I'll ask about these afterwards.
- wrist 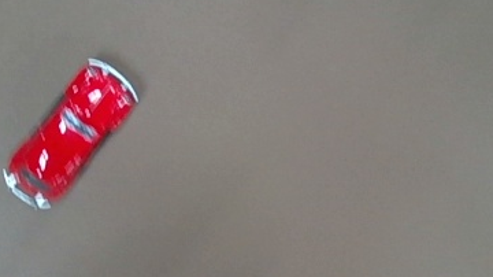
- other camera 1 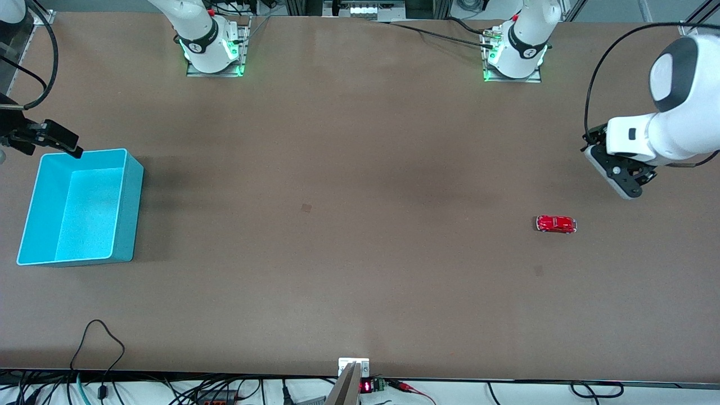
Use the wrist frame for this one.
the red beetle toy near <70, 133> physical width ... 4 centimeters
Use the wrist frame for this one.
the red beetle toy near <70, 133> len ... 12 centimeters
